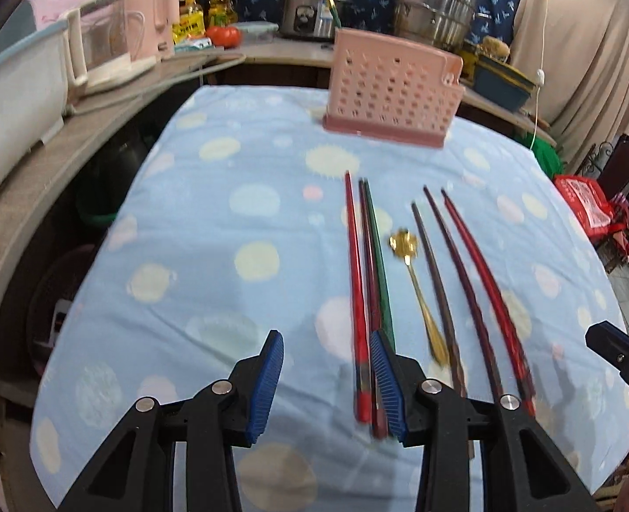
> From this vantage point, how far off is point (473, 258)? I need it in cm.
22.5 cm
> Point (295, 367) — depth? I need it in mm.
157 mm
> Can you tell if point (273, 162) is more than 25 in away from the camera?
no
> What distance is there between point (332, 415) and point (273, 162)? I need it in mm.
249 mm
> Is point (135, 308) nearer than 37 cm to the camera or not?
yes
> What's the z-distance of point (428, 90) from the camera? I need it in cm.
27.9 cm
